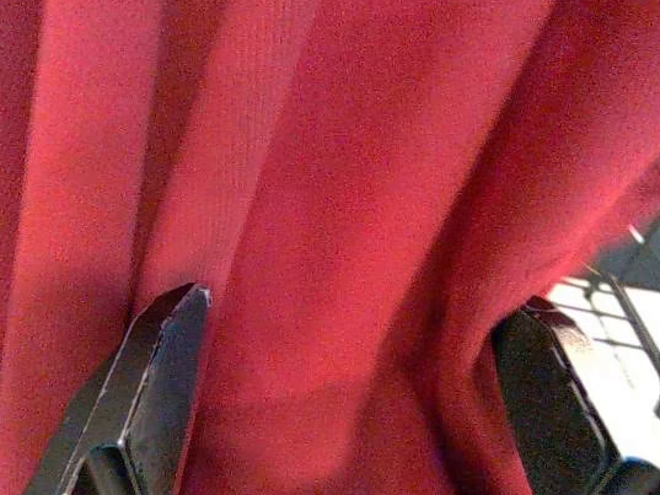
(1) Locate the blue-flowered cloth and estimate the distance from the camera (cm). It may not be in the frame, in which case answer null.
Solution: null
